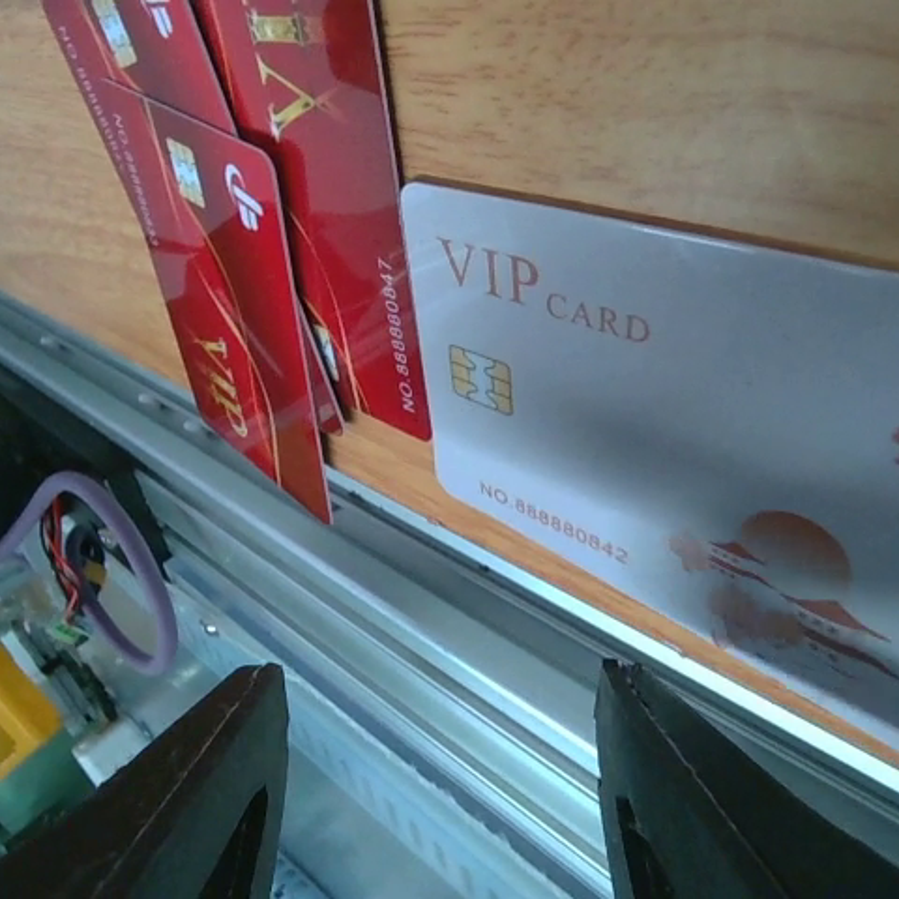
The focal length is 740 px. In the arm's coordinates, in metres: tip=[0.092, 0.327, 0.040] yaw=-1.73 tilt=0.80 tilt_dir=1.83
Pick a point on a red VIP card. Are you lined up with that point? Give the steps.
Red VIP card: at (298, 64)
Going straight down, the gripper lands at: (585, 563)
Error right in the picture ≈ -0.055 m
Error up in the picture ≈ 0.060 m
Picture right, in the arm's axes = (cos(yaw), sin(yaw)) = (cos(-1.73), sin(-1.73)) = (-0.159, -0.987)
Picture up, in the arm's axes = (-sin(yaw), cos(yaw)) = (0.987, -0.159)
Move = error right × picture right + error up × picture up = -0.055 × (-0.159, -0.987) + 0.060 × (0.987, -0.159) = (0.068, 0.045) m
New position = tip + move = (0.092, 0.327) + (0.068, 0.045) = (0.160, 0.372) m
Length of the move = √(0.068² + 0.045²) = 0.082 m
Lined up (within 0.02 m)? 0.082 ≥ 0.02, so no
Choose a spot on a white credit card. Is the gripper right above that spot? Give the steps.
White credit card: at (781, 444)
Going straight down, the gripper lands at: (585, 563)
Error right in the picture ≈ 0.018 m
Error up in the picture ≈ 0.036 m
Picture right, in the arm's axes = (cos(yaw), sin(yaw)) = (cos(-1.73), sin(-1.73)) = (-0.159, -0.987)
Picture up, in the arm's axes = (-sin(yaw), cos(yaw)) = (0.987, -0.159)
Move = error right × picture right + error up × picture up = 0.018 × (-0.159, -0.987) + 0.036 × (0.987, -0.159) = (0.033, -0.023) m
New position = tip + move = (0.092, 0.327) + (0.033, -0.023) = (0.125, 0.304) m
Length of the move = √(0.033² + (-0.023)²) = 0.040 m
Lined up (within 0.02 m)? 0.040 ≥ 0.02, so no
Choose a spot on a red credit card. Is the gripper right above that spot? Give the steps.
Red credit card: at (203, 191)
Going straight down, the gripper lands at: (585, 563)
Error right in the picture ≈ -0.084 m
Error up in the picture ≈ 0.034 m
Picture right, in the arm's axes = (cos(yaw), sin(yaw)) = (cos(-1.73), sin(-1.73)) = (-0.159, -0.987)
Picture up, in the arm's axes = (-sin(yaw), cos(yaw)) = (0.987, -0.159)
Move = error right × picture right + error up × picture up = -0.084 × (-0.159, -0.987) + 0.034 × (0.987, -0.159) = (0.047, 0.078) m
New position = tip + move = (0.092, 0.327) + (0.047, 0.078) = (0.139, 0.405) m
Length of the move = √(0.047² + 0.078²) = 0.091 m
Lined up (within 0.02 m)? 0.091 ≥ 0.02, so no
